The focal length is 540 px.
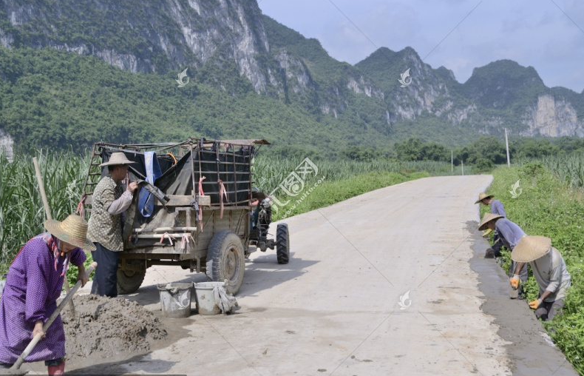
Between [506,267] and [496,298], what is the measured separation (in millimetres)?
2324

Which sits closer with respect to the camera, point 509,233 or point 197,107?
point 509,233

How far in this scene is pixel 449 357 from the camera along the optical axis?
5437 mm

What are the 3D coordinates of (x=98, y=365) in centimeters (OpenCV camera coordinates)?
(-193, 176, 535)

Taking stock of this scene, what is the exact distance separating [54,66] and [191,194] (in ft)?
203

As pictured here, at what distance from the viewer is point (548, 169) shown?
28.9m

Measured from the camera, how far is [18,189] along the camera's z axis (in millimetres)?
9715

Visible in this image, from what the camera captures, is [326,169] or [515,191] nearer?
[515,191]

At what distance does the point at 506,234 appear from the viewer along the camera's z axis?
26.7 feet

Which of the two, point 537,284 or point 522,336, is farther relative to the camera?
point 537,284

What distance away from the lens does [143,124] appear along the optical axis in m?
57.5

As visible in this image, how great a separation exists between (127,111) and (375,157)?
1156 inches

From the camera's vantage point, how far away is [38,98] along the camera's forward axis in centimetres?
5054

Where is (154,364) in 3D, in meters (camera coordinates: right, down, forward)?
(-1.38, 1.76, 5.37)

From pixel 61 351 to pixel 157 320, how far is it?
1634mm

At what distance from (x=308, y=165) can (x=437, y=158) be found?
54248 millimetres

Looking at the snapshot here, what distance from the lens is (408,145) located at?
7735 centimetres

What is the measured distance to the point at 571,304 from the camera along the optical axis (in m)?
6.53

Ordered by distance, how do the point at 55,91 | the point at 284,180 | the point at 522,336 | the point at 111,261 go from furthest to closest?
the point at 55,91
the point at 284,180
the point at 111,261
the point at 522,336

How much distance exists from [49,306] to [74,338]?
1.06m

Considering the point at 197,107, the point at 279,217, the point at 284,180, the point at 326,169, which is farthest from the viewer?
the point at 197,107

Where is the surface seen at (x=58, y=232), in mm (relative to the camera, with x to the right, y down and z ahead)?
(-1998, 383, 4601)

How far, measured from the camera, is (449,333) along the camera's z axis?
6256mm
